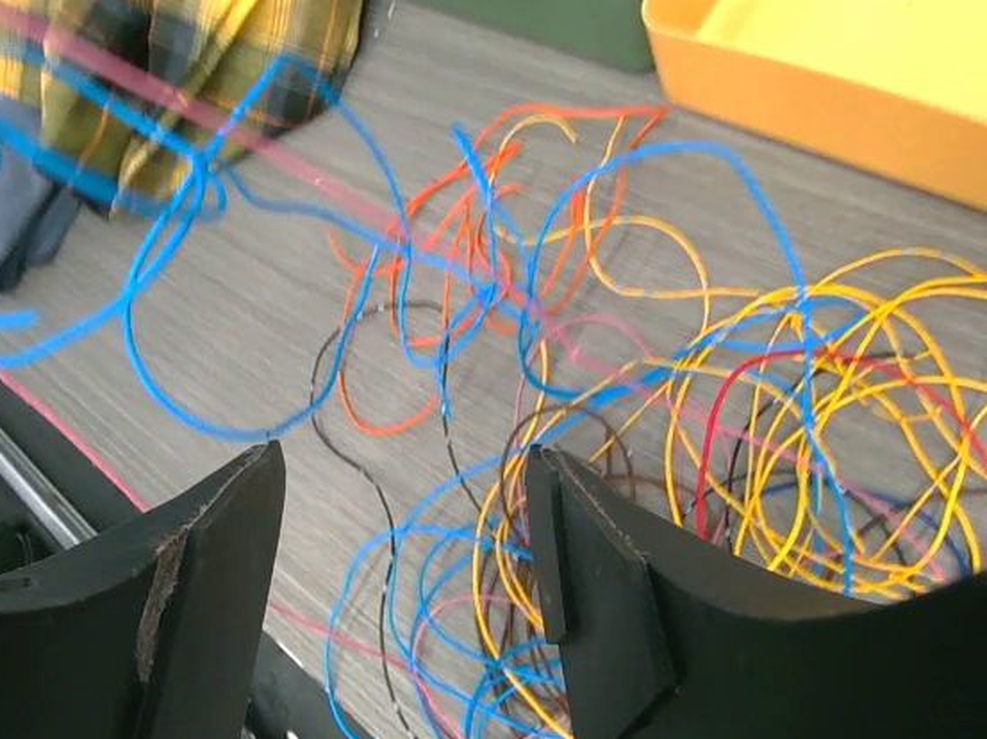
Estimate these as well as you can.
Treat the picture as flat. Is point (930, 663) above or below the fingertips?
Point (930, 663) appears below the fingertips in the picture.
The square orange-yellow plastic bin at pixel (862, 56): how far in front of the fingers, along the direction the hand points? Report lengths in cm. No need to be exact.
About 22 cm, forward only.
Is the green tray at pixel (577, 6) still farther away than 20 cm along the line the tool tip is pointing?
yes
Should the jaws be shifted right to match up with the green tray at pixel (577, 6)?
yes
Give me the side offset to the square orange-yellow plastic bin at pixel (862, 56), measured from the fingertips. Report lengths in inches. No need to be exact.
About 8 in right, I think.
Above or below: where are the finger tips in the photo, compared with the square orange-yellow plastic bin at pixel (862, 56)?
The finger tips appear below the square orange-yellow plastic bin at pixel (862, 56) in the photo.
